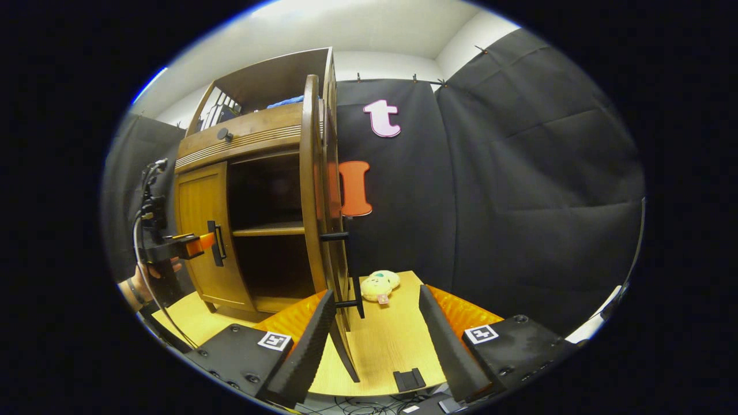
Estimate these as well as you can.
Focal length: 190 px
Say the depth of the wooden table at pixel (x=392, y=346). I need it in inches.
15.2 inches
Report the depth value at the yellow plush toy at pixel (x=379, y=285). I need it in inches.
27.9 inches
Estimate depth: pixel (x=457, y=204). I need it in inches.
38.0 inches
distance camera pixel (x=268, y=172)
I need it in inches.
25.5 inches
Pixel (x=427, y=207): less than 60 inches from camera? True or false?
true
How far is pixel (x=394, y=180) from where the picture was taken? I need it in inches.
37.6 inches
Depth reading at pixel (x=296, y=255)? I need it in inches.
29.0 inches
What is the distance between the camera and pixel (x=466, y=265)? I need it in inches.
34.7 inches
